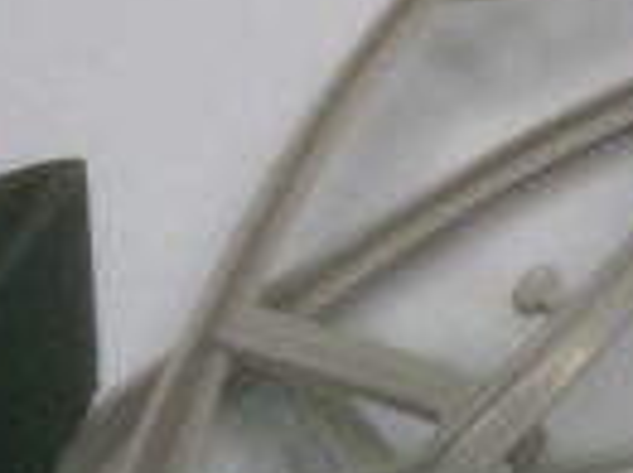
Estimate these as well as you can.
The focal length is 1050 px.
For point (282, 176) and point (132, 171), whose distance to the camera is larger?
point (132, 171)

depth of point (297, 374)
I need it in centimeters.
20.1 centimetres

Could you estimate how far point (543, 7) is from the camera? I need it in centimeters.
27.1 centimetres

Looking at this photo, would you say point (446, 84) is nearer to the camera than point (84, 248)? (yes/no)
no

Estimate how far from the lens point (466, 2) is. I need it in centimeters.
27.5 centimetres

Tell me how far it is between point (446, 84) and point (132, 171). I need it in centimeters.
8.1 centimetres

